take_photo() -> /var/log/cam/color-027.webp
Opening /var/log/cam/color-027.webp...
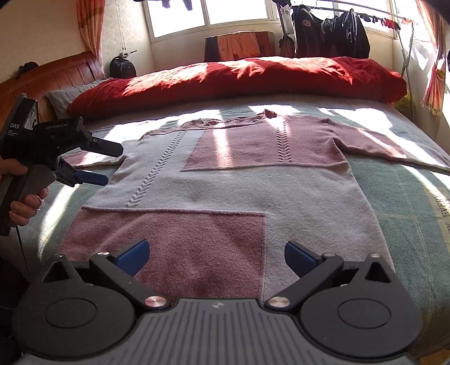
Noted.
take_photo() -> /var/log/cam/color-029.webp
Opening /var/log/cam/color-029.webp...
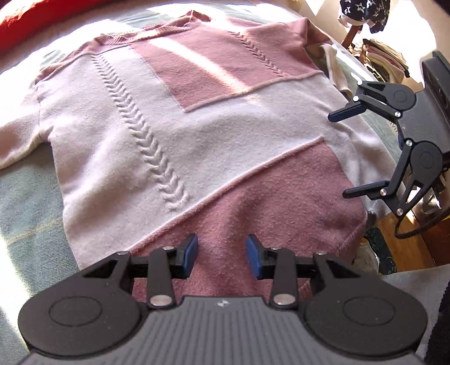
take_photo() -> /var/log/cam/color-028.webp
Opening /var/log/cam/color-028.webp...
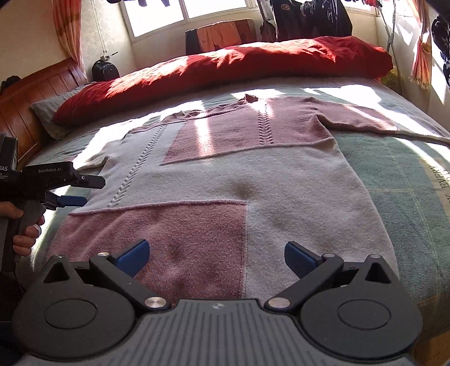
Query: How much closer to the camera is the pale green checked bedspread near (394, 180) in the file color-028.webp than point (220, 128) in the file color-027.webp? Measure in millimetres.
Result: 287 mm
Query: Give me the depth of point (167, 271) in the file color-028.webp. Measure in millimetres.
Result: 189 mm
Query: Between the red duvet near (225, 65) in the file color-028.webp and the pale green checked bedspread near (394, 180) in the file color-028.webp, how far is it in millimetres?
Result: 706 mm
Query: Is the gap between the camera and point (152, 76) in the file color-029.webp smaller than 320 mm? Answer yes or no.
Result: Yes
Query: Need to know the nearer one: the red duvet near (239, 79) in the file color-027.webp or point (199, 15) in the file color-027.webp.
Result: The red duvet near (239, 79) in the file color-027.webp
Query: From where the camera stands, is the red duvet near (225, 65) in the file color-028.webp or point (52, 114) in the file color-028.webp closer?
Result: The red duvet near (225, 65) in the file color-028.webp
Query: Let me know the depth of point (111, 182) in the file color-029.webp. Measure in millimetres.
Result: 168 mm
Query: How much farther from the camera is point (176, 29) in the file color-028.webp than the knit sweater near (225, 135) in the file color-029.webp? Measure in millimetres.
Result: 1713 mm
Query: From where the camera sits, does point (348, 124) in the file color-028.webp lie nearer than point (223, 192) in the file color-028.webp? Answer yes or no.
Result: No
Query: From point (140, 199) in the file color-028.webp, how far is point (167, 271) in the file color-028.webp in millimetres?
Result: 126 mm
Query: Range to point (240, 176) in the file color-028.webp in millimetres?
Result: 265 mm
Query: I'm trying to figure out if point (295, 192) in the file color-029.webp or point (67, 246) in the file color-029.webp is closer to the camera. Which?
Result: Point (67, 246) in the file color-029.webp
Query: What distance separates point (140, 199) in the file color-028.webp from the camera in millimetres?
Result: 278 mm
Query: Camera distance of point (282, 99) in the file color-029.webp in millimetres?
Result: 255 mm
